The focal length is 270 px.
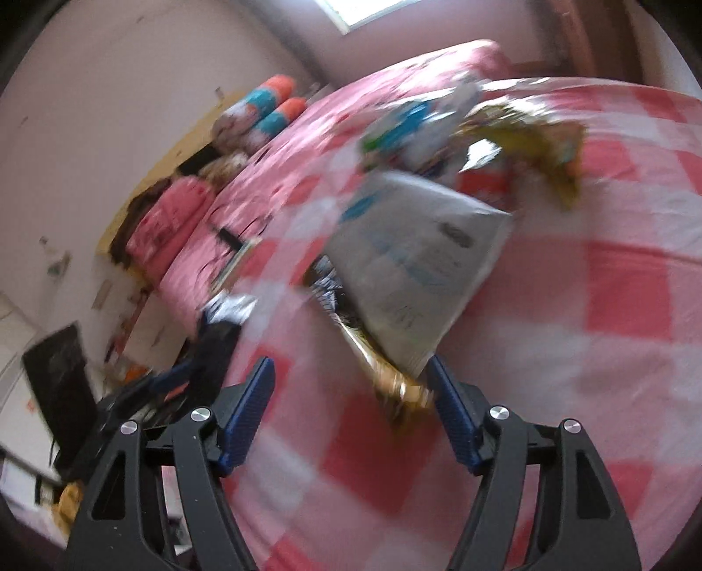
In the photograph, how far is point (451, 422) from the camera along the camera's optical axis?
0.082 meters

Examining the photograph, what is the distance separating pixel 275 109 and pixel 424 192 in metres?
2.071

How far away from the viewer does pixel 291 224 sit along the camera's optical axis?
1.013ft

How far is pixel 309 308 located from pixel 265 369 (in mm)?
109

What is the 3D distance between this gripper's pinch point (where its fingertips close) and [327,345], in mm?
57

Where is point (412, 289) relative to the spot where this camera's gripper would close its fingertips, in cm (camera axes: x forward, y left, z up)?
(0.2, -2.8, 3.7)

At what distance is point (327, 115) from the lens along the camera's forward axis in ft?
3.517

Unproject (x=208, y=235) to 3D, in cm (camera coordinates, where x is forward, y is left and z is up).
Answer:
(109.0, 66.2, 25.3)

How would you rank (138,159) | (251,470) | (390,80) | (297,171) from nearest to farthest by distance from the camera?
(251,470) < (297,171) < (390,80) < (138,159)

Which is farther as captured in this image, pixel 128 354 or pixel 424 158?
pixel 128 354

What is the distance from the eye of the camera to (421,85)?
25.10 inches

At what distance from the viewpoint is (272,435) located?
167mm

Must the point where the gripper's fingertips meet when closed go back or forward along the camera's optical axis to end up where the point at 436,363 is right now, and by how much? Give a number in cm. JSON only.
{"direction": "back", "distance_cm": 2.3}

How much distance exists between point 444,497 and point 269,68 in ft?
10.609

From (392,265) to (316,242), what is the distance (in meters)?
0.133

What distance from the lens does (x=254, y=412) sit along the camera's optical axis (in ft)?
0.286

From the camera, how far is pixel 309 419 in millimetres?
158

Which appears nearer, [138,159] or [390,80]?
[390,80]

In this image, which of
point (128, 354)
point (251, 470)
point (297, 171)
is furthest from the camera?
point (128, 354)

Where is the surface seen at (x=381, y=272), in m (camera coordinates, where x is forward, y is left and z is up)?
(0.145, -0.015, 0.010)

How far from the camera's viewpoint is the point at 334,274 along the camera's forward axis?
0.551 ft

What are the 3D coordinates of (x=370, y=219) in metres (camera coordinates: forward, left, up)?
(0.164, -0.011, 0.044)

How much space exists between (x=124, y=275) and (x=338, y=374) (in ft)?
7.342

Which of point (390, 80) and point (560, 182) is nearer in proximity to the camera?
point (560, 182)

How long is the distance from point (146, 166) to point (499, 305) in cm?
246.1

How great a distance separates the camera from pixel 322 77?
7.296 ft

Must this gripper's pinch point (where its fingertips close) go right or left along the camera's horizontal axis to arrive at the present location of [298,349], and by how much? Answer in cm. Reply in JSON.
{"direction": "left", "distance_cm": 4.2}
